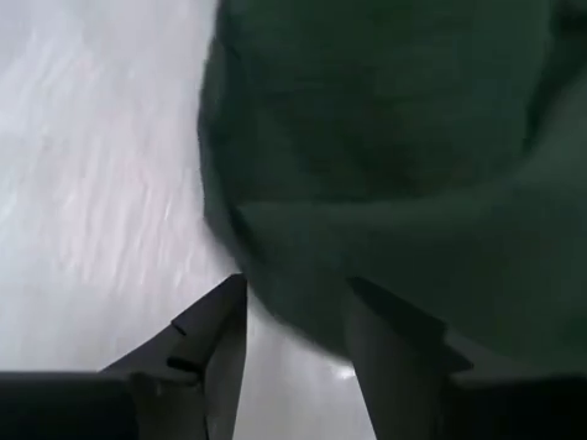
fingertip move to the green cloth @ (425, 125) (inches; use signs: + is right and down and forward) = (3, -1, 4)
